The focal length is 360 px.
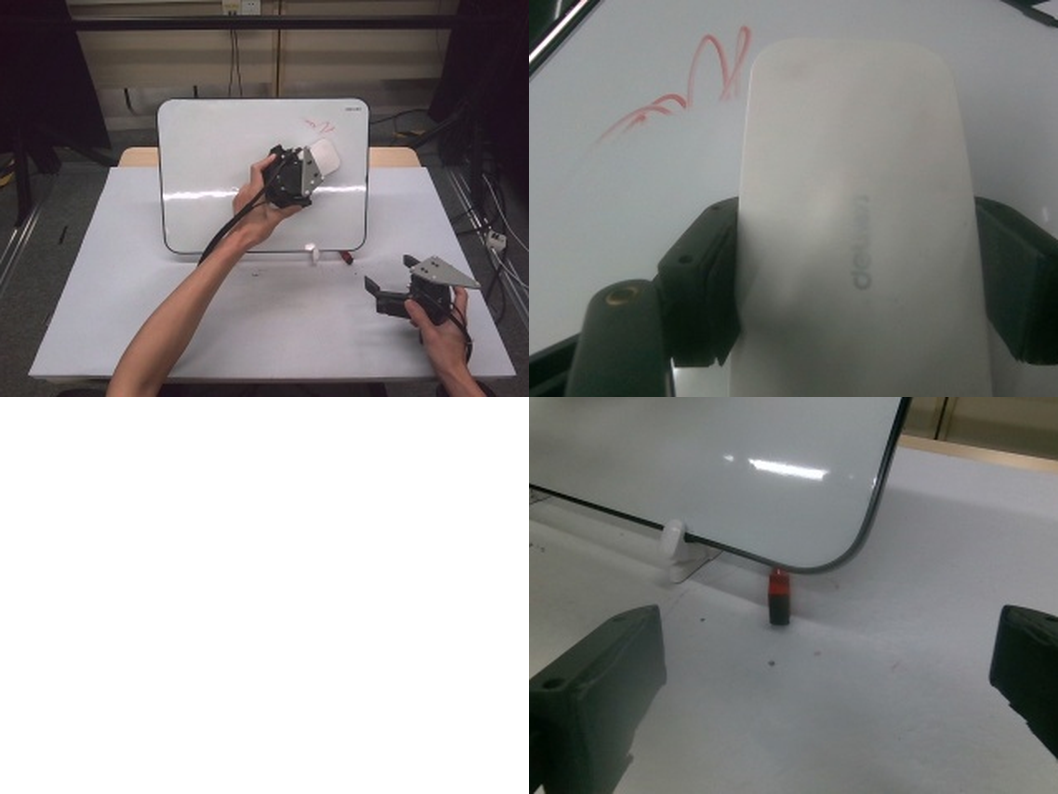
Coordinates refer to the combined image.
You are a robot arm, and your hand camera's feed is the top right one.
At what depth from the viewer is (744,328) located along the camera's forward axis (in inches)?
3.38

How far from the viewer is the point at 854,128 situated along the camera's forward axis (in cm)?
9.5

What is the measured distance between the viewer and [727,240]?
8.3 centimetres

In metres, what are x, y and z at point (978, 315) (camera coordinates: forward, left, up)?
(0.084, -0.045, -0.028)

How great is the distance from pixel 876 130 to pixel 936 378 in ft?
0.21

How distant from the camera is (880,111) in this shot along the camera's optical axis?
96mm

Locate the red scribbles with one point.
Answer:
(681,101)

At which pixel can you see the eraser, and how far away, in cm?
(854, 224), 8.8 cm

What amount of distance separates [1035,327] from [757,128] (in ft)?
0.26

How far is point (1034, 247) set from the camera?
68 mm

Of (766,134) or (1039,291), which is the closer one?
(1039,291)

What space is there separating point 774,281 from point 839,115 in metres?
0.05

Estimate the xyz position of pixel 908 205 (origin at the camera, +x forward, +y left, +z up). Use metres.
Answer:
(0.089, -0.029, -0.002)

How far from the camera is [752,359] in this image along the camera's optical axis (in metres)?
0.09

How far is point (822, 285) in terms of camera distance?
0.09m

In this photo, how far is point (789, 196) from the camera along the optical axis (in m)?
0.09

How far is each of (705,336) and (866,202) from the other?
4.8cm

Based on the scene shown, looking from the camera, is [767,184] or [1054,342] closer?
[1054,342]
